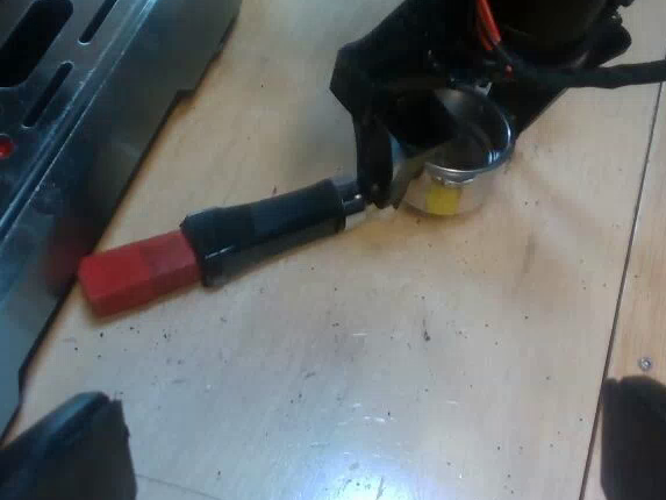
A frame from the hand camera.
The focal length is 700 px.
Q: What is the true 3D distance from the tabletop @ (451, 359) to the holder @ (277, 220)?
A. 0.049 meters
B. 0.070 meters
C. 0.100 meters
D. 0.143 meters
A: C
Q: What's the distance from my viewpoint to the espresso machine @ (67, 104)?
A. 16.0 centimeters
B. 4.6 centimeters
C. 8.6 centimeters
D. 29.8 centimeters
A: D
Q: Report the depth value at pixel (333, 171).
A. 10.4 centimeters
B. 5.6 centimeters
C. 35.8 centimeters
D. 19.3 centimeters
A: C
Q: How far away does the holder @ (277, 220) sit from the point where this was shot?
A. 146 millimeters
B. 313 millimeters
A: B
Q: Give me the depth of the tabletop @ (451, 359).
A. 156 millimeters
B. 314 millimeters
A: B
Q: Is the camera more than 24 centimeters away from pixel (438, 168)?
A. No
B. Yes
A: B
